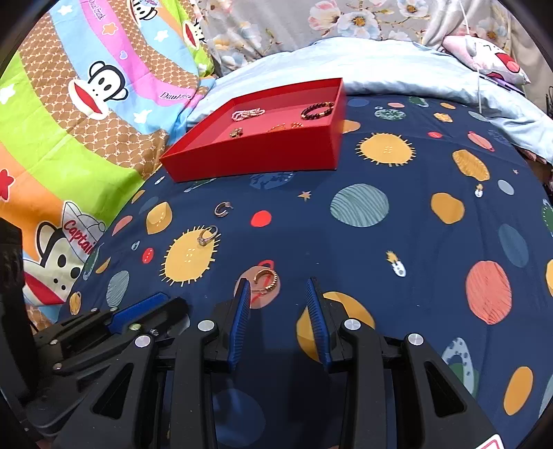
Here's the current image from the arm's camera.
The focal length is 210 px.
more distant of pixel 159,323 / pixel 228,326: pixel 159,323
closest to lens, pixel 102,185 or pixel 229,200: pixel 229,200
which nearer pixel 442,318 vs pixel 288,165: pixel 442,318
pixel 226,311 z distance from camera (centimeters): 9
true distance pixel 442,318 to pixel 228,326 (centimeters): 12
